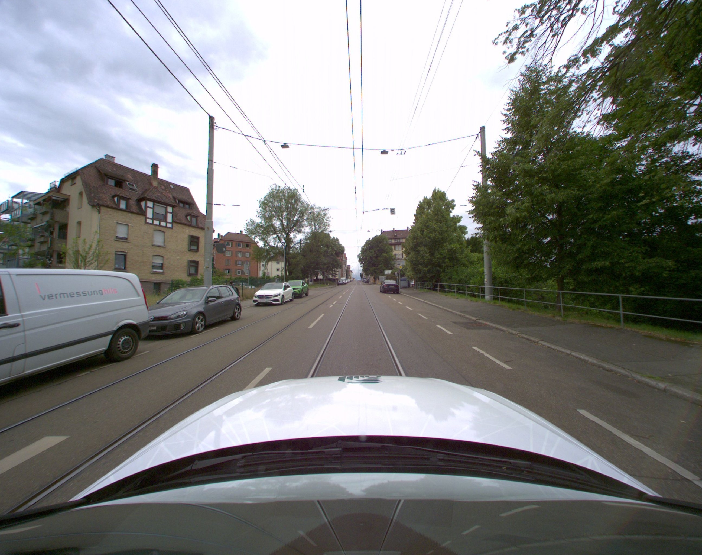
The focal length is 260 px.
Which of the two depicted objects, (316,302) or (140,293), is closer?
(140,293)

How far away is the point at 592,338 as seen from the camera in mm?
6287

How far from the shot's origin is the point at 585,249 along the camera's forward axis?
861 centimetres

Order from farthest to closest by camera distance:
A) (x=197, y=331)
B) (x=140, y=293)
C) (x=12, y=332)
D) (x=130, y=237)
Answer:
(x=130, y=237), (x=197, y=331), (x=140, y=293), (x=12, y=332)

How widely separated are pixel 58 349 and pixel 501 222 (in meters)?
11.5

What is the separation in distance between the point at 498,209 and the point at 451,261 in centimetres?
1475

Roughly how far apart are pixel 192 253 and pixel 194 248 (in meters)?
0.70

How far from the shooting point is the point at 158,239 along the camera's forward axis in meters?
30.7

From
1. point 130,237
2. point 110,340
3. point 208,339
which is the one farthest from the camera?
point 130,237

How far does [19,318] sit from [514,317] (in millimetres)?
12021

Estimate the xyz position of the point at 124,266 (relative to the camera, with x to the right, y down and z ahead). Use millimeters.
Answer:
(-24550, -975, 27832)

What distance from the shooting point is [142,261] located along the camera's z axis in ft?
95.3

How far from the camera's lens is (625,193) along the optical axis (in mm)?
7775

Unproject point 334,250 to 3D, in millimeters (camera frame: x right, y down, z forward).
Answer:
(-6300, -7342, 76220)

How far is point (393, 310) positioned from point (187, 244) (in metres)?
31.8

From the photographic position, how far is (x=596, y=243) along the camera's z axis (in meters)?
8.73

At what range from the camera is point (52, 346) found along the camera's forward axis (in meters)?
4.14

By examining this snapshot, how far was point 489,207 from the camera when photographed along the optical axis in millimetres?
10180

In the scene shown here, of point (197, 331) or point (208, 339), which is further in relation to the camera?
point (197, 331)

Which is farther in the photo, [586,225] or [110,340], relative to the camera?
[586,225]

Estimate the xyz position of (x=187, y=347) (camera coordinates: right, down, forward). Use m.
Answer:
(-4.00, 1.66, 6.24)

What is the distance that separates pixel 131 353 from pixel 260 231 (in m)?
45.0

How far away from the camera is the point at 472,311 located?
38.2ft
